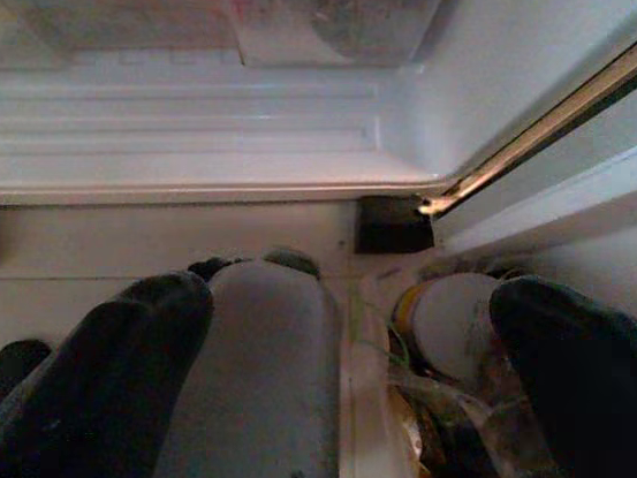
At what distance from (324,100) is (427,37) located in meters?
0.102

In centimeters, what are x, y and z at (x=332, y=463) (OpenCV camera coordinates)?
(0.3, 5.7, 11.6)

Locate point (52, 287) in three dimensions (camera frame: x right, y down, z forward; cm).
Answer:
(-30.4, 5.5, 52.7)

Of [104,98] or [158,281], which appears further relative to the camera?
[104,98]

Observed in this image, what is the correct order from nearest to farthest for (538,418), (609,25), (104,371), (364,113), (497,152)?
(104,371) < (538,418) < (609,25) < (497,152) < (364,113)

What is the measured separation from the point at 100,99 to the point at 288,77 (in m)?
0.169

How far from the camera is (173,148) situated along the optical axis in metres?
0.427

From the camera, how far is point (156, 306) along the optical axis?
7.9 cm

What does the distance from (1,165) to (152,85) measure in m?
0.169

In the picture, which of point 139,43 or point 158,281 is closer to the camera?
point 158,281

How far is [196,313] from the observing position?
95 mm

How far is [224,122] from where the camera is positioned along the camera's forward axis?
41.7 cm

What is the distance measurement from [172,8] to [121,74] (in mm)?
76

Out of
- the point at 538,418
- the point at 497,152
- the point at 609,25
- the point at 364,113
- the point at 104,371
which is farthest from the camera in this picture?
the point at 364,113

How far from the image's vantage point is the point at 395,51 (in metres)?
0.425

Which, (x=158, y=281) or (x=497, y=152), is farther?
(x=497, y=152)

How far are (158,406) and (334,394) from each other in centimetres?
6.6

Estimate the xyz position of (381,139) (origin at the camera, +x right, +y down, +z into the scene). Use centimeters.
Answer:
(5.9, -9.2, 43.5)

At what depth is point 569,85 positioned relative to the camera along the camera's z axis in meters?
0.215

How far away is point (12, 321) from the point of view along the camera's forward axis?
52.9 cm

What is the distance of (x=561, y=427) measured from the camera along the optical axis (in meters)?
0.079

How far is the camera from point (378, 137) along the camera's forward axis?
0.432 metres

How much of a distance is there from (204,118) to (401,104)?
0.178 m
